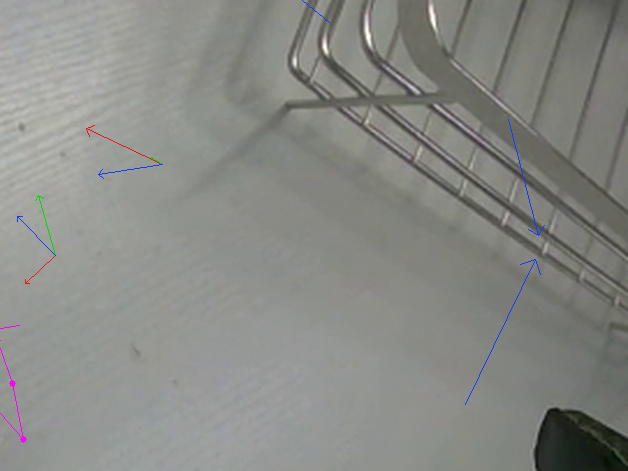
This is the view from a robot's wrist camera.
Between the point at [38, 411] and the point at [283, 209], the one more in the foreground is the point at [38, 411].
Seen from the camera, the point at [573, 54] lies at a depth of 48.1 centimeters.
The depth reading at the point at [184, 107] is 34.3 centimeters.
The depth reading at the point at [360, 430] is 38.3 centimeters.
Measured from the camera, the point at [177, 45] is 34.3 centimeters away.
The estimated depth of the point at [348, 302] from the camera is 38.4 centimeters.
